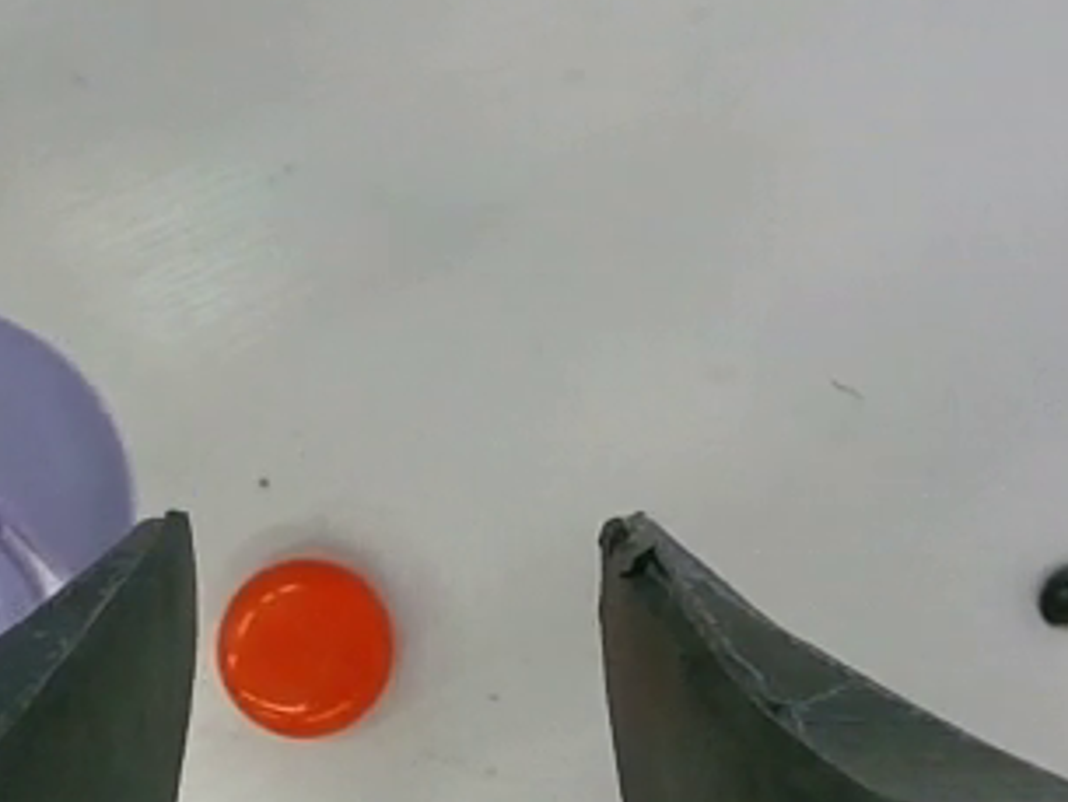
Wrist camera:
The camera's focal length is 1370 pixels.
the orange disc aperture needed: 1.9 inches
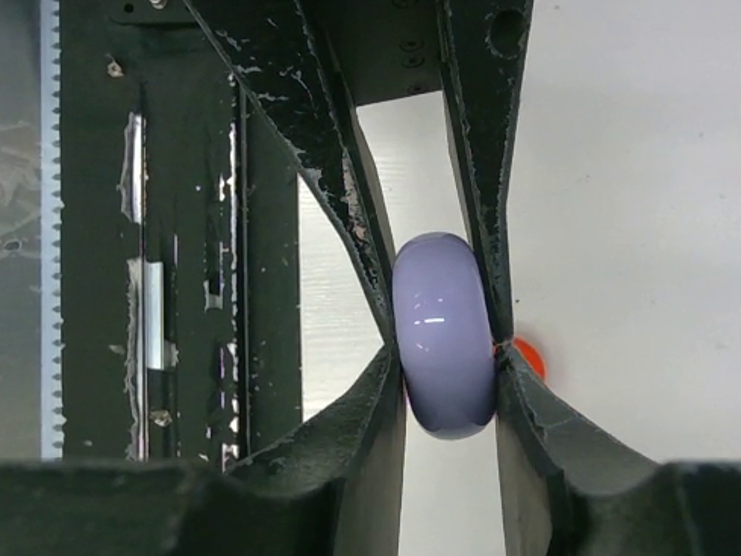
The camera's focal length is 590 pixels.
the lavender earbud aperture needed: 0.8 inches
